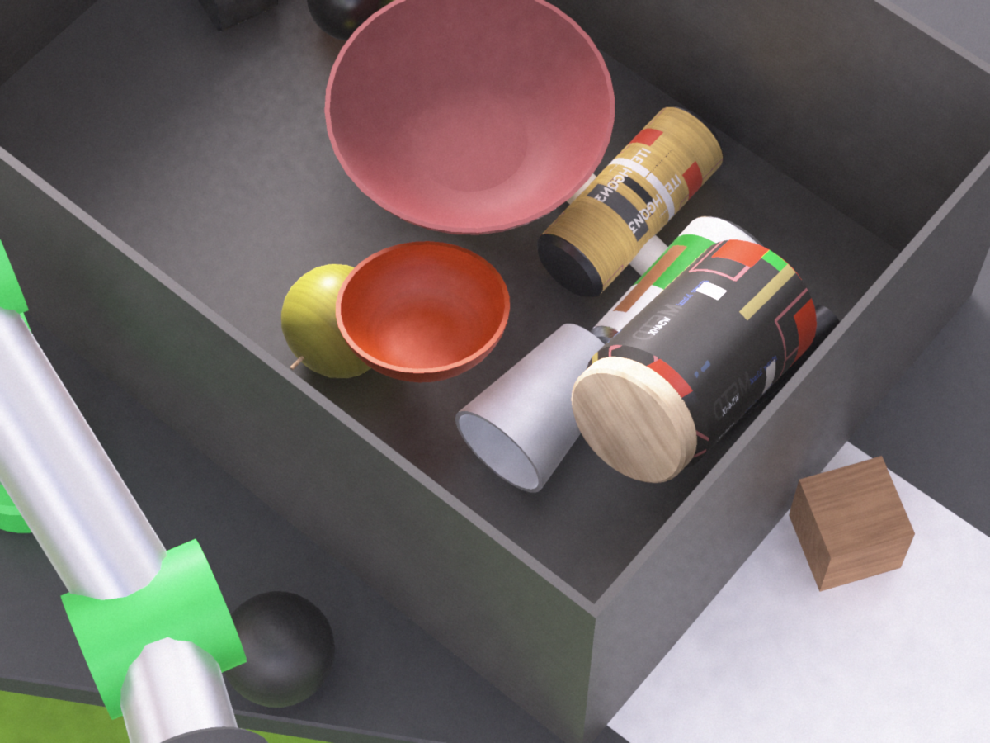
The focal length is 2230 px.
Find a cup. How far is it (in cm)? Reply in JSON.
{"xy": [530, 410], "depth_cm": 132.1}
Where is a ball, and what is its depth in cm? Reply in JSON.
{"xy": [281, 649], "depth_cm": 125.7}
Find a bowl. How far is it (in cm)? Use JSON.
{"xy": [469, 111], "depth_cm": 139.1}
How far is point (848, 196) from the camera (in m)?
1.441
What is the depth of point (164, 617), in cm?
97.1
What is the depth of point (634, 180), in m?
1.409
